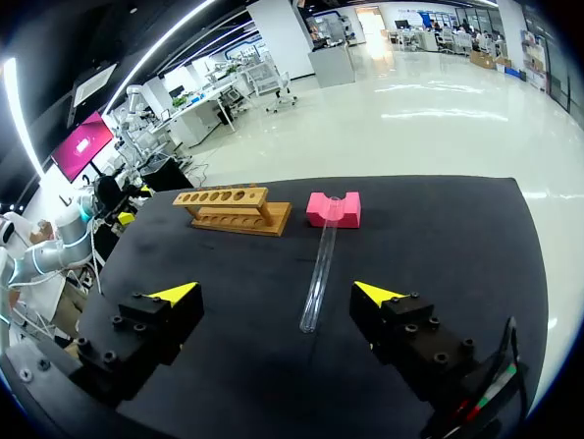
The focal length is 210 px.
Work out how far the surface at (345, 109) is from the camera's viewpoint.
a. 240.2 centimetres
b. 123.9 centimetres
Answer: a.
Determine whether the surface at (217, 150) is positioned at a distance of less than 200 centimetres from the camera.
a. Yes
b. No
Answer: b.
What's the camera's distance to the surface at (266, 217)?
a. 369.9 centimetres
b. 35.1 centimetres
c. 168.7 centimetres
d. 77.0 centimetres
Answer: b.
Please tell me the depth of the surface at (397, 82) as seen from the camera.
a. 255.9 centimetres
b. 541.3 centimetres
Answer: a.
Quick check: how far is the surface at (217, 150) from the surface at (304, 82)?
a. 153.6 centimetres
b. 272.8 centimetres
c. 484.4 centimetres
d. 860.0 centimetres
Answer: b.
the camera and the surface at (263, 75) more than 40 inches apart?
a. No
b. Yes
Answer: b.
